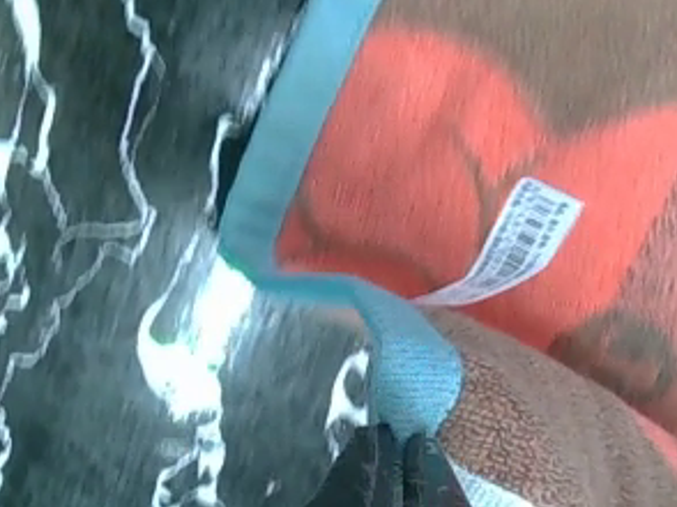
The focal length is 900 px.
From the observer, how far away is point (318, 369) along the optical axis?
247 millimetres

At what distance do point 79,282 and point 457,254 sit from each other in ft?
0.317

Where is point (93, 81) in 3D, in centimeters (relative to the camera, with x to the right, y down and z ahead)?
(-5.4, -3.8, 21.0)

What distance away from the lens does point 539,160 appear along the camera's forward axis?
0.782 feet

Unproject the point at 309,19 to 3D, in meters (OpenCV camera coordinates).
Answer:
(-0.006, -0.054, 0.215)

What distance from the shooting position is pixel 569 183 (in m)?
0.242

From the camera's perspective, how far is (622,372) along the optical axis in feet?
0.873

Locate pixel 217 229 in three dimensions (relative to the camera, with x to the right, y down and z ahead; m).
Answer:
(-0.030, -0.006, 0.227)

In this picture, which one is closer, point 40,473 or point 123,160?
point 123,160

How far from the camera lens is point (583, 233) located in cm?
24.7

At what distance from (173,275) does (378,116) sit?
0.064 metres

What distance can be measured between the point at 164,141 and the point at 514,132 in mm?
88

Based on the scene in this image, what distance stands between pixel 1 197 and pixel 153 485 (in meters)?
0.087

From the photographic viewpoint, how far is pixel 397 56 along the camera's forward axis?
0.221 meters

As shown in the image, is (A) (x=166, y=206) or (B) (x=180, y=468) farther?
(B) (x=180, y=468)

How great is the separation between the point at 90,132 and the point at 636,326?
160mm

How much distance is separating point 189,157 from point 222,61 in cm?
2.4

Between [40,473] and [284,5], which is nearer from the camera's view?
[284,5]

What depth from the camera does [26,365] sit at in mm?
228

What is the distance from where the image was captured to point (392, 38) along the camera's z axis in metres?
0.220

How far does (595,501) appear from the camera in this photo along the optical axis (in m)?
0.177
